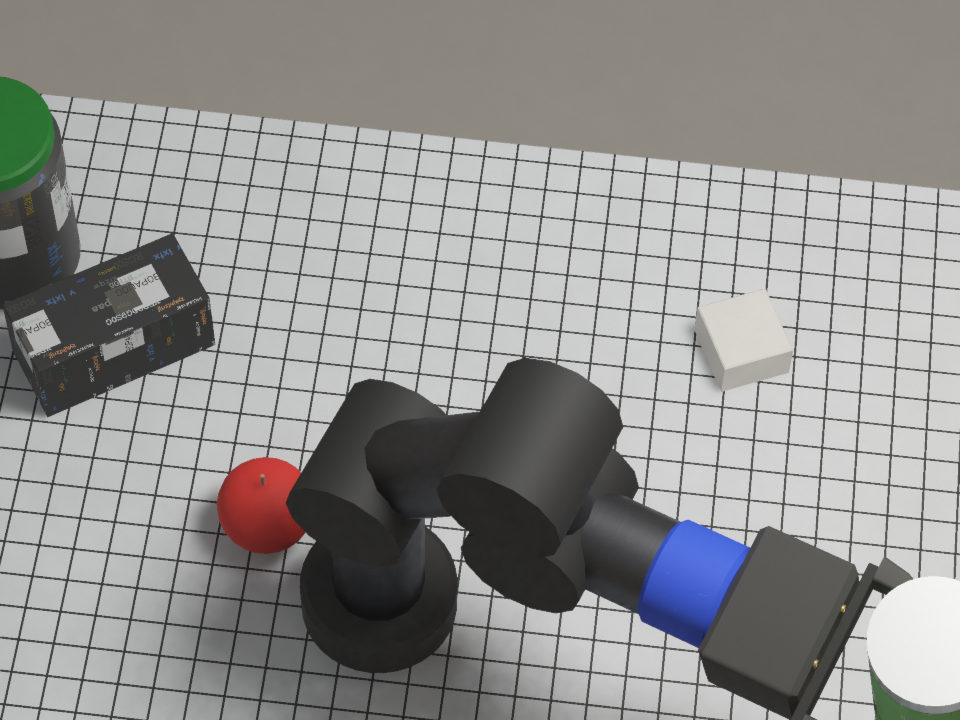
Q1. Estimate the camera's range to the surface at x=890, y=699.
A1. It's roughly 155 cm from the lens.

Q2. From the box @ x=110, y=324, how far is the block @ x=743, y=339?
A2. roughly 40 cm

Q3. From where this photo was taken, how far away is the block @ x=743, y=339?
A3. The block @ x=743, y=339 sits about 194 cm away.

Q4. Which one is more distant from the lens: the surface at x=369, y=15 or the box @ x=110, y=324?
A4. The surface at x=369, y=15 is the more distant one.

